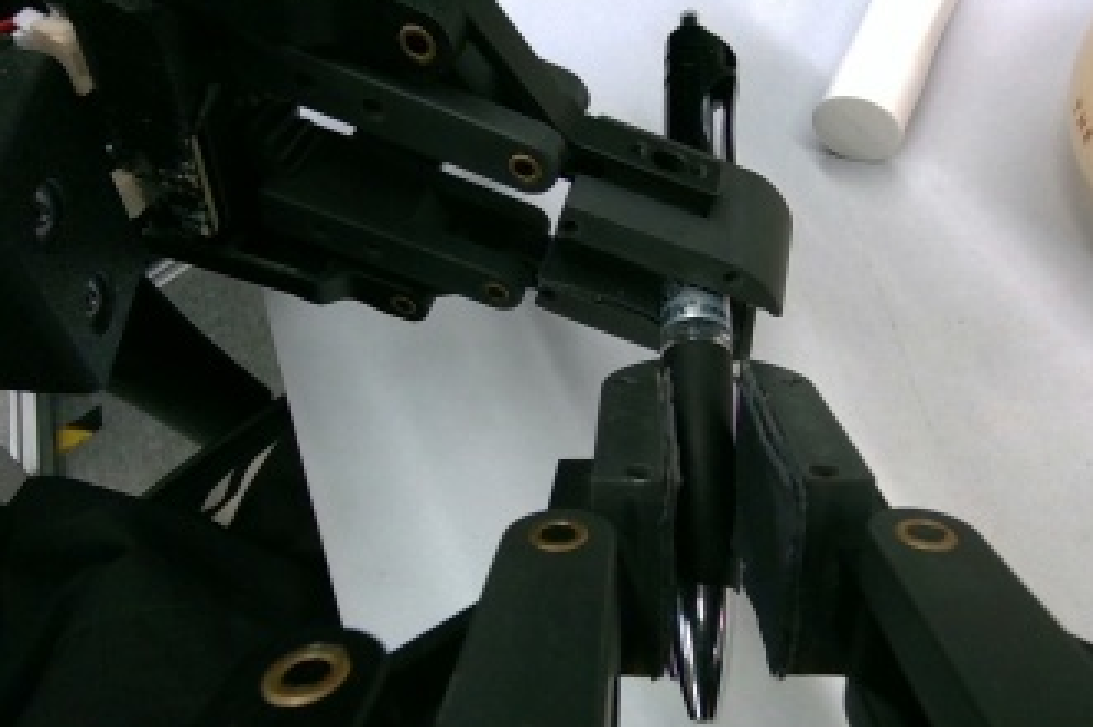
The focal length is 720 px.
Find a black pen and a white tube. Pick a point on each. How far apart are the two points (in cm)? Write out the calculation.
Black pen: pixel (701, 64), depth ≈ 13.6 cm
White tube: pixel (860, 117), depth ≈ 18.9 cm
Offset in the image plane ≈ 4.7 cm
Depth offset = 18.9 - 13.6 = 5.3 cm
Total distance = √(offset in the image plane² + depth offset²) = √(4.7² + 5.3²) = 7.1 cm
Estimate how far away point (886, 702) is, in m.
0.064
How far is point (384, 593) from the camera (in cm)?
19.4
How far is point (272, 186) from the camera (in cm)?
12.5
